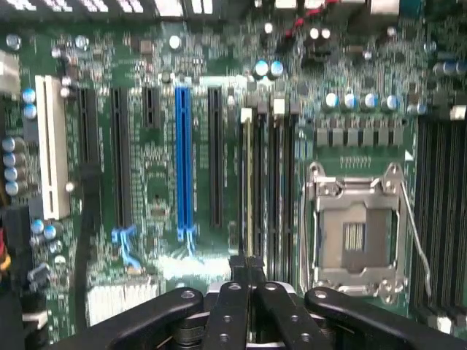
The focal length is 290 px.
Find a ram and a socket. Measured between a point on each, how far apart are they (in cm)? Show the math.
Ram: pixel (249, 182), depth ≈ 19.2 cm
Socket: pixel (355, 235), depth ≈ 19.9 cm
Difference in the image plane ≈ 8.3 cm
Depth difference = 19.9 − 19.2 = 0.7 cm
Straight-line distance = √(difference in the image plane² + depth difference²) = √(8.3² + 0.7²) = 8.3 cm
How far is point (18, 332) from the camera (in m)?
0.168
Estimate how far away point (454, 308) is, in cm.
20.2
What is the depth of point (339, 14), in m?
0.177
